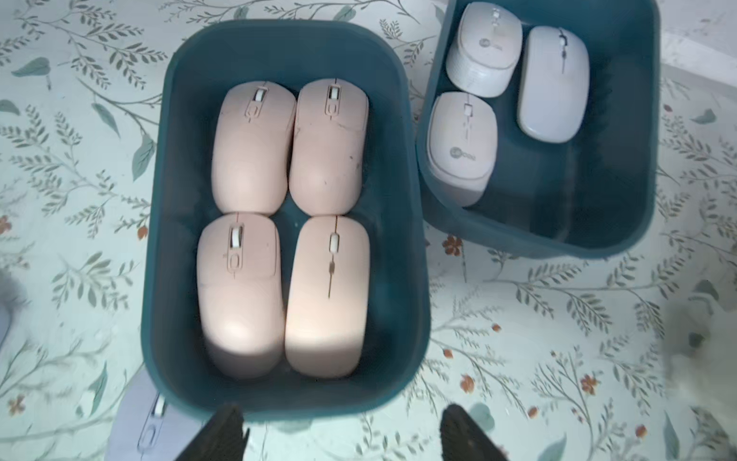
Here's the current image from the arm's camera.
Need depth of the pink-mouse box located at (166, 210) from the camera. 7.8 inches
Depth estimate for pixel (514, 184), please. 11.9 inches
what depth is pixel (184, 161) at 9.1 inches
how far away is pixel (663, 416) from the camera in this shot 10.5 inches
I need to know if pixel (336, 181) is closer than 20 inches to the camera. Yes
Has pixel (357, 293) got more than 4.4 inches of space between it and the camera? Yes
